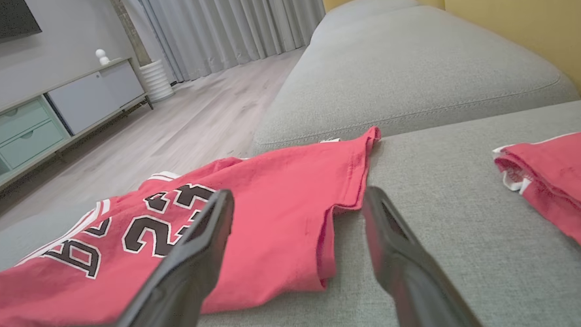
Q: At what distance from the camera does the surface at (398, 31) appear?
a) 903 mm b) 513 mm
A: a
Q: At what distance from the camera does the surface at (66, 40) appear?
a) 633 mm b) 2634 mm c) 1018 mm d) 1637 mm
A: b
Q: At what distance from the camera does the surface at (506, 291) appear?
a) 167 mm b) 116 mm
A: a
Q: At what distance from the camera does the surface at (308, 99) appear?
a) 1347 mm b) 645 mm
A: b
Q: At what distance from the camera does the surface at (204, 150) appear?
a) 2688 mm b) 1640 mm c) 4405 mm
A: b
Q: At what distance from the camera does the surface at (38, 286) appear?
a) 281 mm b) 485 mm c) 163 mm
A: a
